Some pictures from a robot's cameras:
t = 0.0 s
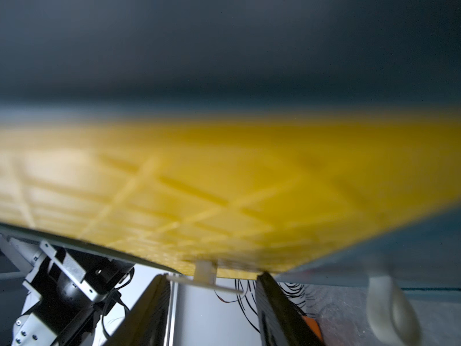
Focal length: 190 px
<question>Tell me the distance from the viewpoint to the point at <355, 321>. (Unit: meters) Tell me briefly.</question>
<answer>The depth at the point at <355, 321> is 0.311 meters.</answer>
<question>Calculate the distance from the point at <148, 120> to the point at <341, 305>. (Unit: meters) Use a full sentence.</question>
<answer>The straight-line distance between the point at <148, 120> and the point at <341, 305> is 0.439 meters.</answer>
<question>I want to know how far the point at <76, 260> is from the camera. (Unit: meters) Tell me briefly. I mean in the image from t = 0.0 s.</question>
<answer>The point at <76, 260> is at a depth of 0.130 meters.</answer>
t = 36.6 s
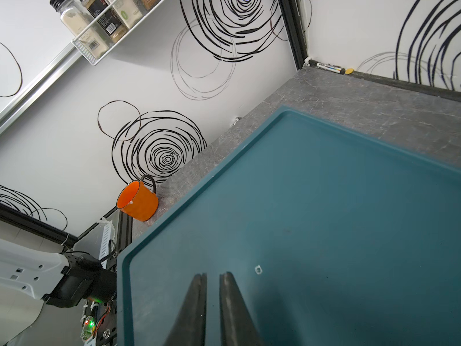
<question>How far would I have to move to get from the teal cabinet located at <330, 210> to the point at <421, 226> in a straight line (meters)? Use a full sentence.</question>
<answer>Measured point to point, the teal cabinet located at <330, 210> and the point at <421, 226> are 0.036 meters apart.</answer>
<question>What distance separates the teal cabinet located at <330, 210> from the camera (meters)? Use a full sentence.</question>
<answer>The teal cabinet located at <330, 210> lies at roughly 0.118 meters from the camera.</answer>
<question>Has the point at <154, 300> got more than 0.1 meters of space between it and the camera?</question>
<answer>Yes</answer>
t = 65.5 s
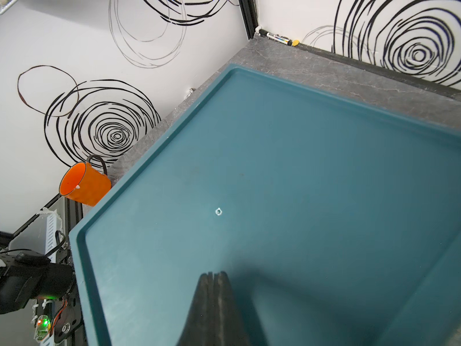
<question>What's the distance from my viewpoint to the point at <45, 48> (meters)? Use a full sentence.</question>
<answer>The range from the camera to the point at <45, 48> is 0.391 meters.</answer>
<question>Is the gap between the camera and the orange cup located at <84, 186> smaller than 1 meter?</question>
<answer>Yes</answer>
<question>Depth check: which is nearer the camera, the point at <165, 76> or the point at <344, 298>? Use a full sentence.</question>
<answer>Comparing how far the point at <165, 76> and the point at <344, 298> are from the camera, the nearer is the point at <344, 298>.</answer>
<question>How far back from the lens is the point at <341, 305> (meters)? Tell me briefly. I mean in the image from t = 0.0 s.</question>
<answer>The point at <341, 305> sits 0.353 meters from the camera.</answer>
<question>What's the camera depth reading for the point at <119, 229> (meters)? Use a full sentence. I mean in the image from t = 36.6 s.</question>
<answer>The point at <119, 229> has a depth from the camera of 0.591 meters.</answer>
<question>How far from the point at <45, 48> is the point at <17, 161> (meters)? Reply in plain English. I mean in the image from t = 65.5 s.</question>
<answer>Straight-line distance, the point at <17, 161> to the point at <45, 48>: 0.298 meters.</answer>
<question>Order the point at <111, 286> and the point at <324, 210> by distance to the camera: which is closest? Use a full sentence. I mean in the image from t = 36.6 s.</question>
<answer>Measured from the camera, the closer of the point at <111, 286> and the point at <324, 210> is the point at <324, 210>.</answer>
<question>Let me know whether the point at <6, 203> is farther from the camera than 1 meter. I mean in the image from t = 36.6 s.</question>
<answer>No</answer>
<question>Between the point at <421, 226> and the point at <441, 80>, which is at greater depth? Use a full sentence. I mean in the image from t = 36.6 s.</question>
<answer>Of the point at <421, 226> and the point at <441, 80>, the one sitting further away is the point at <441, 80>.</answer>
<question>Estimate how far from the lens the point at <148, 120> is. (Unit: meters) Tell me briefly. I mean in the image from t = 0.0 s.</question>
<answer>The depth of the point at <148, 120> is 0.032 meters.</answer>
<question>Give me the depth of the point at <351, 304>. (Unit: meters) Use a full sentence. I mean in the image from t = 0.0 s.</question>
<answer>Along the camera's viewing axis, the point at <351, 304> is 0.321 meters out.</answer>
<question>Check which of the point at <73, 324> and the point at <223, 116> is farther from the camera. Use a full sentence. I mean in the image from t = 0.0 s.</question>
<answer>Ranking the point at <73, 324> and the point at <223, 116> by depth, the farther comes out as the point at <73, 324>.</answer>
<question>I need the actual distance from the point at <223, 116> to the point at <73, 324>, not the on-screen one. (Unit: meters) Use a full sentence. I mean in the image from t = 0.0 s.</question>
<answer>The straight-line distance between the point at <223, 116> and the point at <73, 324> is 0.281 meters.</answer>
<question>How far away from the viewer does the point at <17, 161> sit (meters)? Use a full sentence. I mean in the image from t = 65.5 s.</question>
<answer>The point at <17, 161> has a depth from the camera of 0.474 meters.</answer>
